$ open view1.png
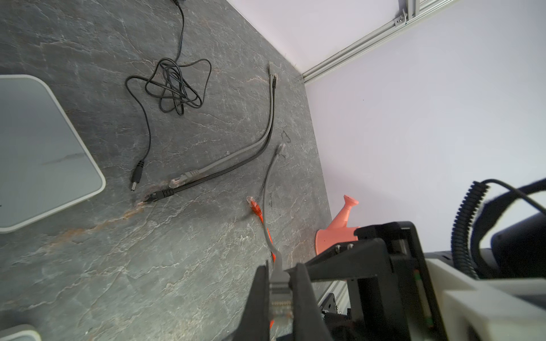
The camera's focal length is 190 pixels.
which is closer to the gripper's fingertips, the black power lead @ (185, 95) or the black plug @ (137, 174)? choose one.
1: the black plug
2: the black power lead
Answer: 1
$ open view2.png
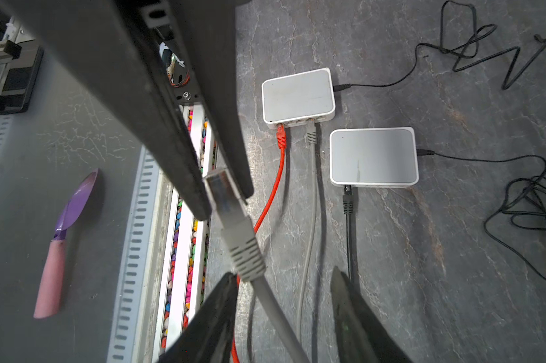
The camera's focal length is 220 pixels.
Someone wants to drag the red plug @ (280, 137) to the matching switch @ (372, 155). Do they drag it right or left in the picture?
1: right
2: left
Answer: 1
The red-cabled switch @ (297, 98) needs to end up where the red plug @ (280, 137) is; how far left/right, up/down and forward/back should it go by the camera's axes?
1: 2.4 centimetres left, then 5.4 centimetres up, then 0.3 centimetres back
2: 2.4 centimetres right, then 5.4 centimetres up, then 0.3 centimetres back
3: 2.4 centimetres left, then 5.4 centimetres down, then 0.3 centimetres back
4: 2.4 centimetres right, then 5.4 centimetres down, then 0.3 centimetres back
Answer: 3
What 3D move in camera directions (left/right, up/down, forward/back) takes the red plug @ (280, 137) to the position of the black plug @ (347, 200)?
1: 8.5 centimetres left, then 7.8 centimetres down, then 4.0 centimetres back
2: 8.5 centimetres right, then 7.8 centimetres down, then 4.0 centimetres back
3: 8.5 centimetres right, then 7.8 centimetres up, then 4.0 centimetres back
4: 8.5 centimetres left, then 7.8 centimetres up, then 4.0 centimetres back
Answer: 2
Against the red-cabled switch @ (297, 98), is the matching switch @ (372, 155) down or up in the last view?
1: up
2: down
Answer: 2
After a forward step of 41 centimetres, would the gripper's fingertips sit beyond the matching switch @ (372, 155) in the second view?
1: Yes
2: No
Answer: 1
